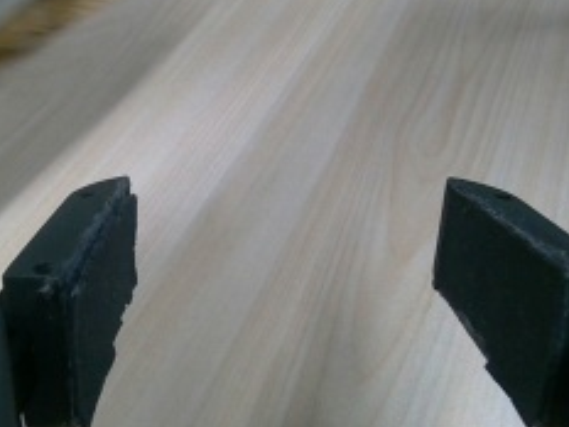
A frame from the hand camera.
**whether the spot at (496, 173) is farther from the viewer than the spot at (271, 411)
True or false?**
True.

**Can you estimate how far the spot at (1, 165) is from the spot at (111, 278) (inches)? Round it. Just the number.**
6

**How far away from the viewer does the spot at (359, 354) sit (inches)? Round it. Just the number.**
6

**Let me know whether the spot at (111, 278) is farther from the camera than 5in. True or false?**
False.

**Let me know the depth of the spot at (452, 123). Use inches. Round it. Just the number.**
9

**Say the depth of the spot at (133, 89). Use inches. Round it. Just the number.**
9

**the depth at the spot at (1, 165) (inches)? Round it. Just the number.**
8

